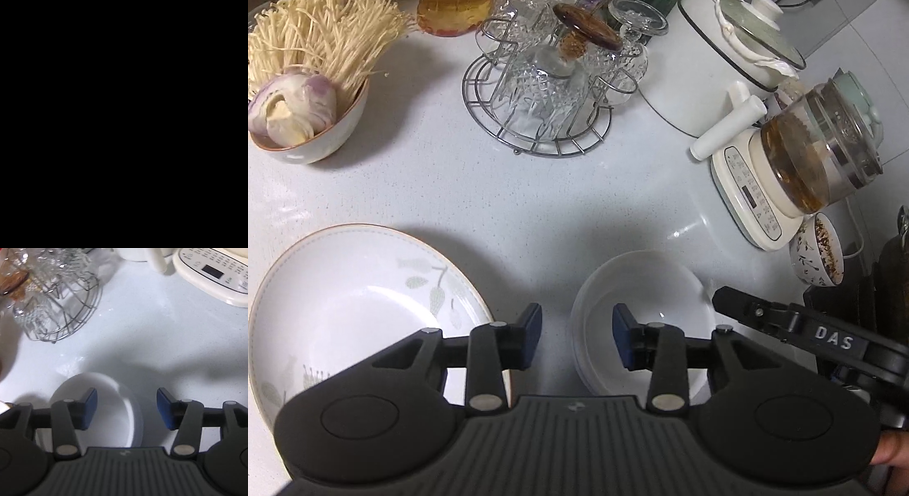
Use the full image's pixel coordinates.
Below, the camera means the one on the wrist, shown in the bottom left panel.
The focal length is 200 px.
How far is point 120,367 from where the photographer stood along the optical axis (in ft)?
0.900

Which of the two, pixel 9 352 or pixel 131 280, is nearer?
pixel 131 280

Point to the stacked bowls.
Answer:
[107, 394]

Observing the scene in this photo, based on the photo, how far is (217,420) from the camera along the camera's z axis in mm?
86

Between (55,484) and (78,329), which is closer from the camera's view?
(55,484)

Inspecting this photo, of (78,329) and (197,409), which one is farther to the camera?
(78,329)

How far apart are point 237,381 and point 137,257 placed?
0.258 meters

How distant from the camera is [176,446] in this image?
6.2cm

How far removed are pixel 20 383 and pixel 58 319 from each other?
150mm

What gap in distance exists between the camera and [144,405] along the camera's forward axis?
0.245 metres

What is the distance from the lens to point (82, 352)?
1.016ft

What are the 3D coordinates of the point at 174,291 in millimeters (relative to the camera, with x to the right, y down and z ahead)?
(76, -119, 274)

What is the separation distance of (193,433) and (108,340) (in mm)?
244

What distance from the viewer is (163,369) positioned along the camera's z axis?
249 millimetres

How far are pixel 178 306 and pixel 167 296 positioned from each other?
0.026 meters

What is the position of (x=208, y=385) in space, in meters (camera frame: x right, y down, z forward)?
(0.099, 0.018, 0.220)

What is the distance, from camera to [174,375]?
24.1cm

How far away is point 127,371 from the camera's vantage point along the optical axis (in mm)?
269
